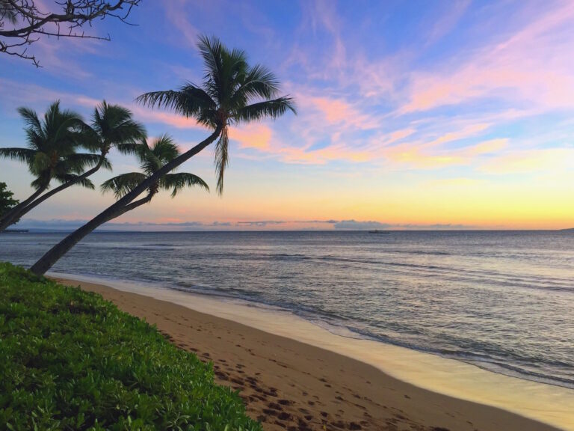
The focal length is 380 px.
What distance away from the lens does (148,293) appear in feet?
66.5

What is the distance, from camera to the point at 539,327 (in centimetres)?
1391

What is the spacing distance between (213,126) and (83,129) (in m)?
7.80

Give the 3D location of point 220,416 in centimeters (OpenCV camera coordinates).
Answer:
(-59, 178, 334)

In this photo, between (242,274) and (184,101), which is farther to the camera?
(242,274)

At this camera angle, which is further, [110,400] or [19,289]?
[19,289]

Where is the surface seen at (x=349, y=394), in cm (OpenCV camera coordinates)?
(114, 326, 685)

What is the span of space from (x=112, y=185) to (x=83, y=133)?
3.53 metres

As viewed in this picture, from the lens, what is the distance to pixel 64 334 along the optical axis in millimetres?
5004

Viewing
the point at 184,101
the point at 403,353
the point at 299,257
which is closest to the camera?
the point at 403,353

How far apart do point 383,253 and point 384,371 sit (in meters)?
52.9

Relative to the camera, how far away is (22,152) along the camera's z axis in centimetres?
1970

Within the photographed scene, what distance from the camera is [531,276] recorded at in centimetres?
3025

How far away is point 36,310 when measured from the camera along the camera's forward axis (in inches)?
232

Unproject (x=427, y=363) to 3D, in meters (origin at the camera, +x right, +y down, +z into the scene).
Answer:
(3.72, 3.90, 9.94)

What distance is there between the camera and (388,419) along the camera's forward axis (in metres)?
5.83

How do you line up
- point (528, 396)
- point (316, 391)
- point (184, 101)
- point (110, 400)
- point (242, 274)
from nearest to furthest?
point (110, 400)
point (316, 391)
point (528, 396)
point (184, 101)
point (242, 274)

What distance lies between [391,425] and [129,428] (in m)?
4.09

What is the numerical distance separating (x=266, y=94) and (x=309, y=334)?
31.2ft

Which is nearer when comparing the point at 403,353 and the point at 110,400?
the point at 110,400

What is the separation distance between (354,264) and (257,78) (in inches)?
1137

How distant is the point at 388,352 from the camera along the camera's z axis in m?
10.8

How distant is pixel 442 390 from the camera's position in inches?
314
